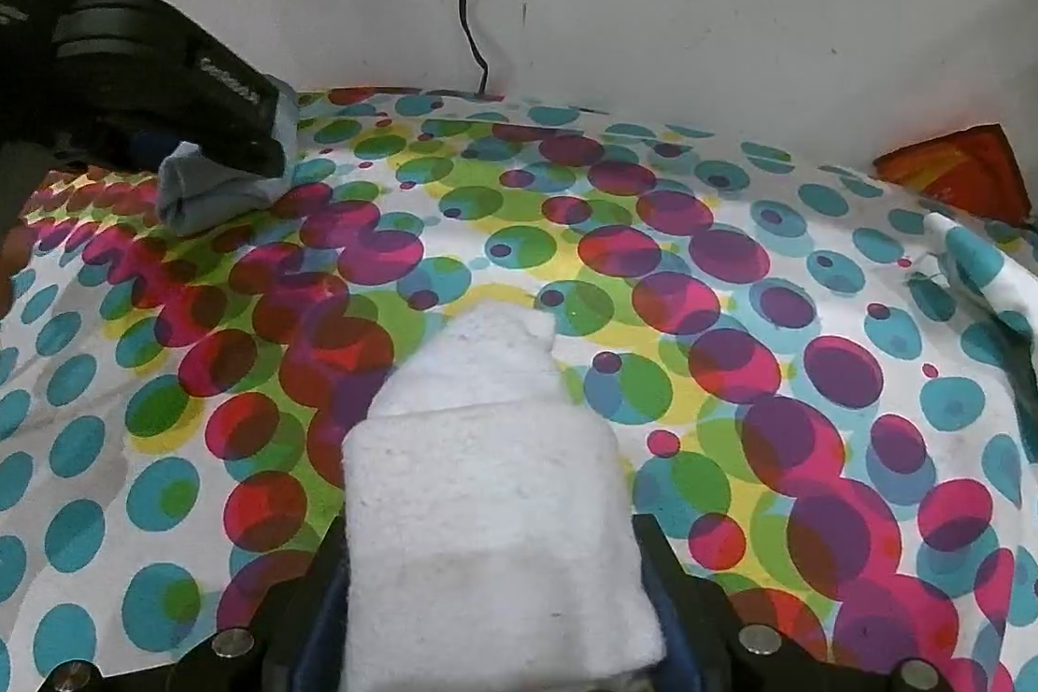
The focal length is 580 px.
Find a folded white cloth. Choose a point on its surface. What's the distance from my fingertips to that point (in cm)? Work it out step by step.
Where the fingertips would meet: at (494, 543), depth: about 12.9 cm
Folded white cloth: at (485, 507), depth: about 9.2 cm
Ahead = object depth - fingertip depth = 9.2 - 12.9 = -3.7 cm
Right of the fingertips: about -0.2 cm
Down from the fingertips: about -1.7 cm
Straight-line distance = sqrt(ahead^2 + right^2 + down^2) = sqrt((-3.7)^2 + (-0.2)^2 + (-1.7)^2) = 4.1 cm
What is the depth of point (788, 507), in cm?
12.7
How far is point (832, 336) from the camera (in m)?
0.161
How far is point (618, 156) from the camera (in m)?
0.231
